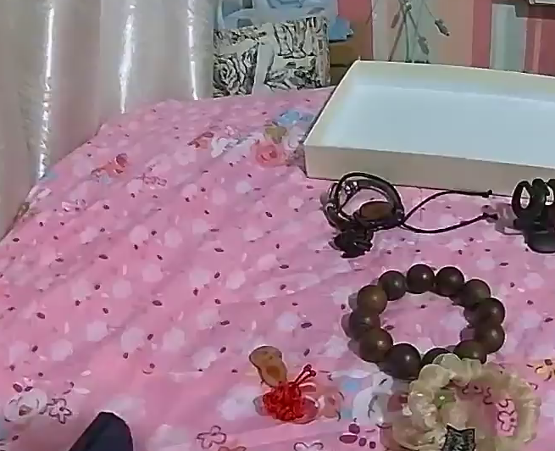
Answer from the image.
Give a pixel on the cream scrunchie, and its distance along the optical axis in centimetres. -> [458, 431], 23.0 cm
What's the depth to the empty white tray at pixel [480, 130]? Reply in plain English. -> The photo places the empty white tray at pixel [480, 130] at a depth of 51.9 cm.
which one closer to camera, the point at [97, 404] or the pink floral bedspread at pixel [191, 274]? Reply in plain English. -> Of the point at [97, 404] and the pink floral bedspread at pixel [191, 274], nearest the camera position is the point at [97, 404].
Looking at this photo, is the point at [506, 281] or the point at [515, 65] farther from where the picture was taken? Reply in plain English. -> Of the point at [506, 281] and the point at [515, 65], the one sitting further away is the point at [515, 65].
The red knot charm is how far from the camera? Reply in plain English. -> Looking through the camera, the red knot charm is about 28.0 cm away.
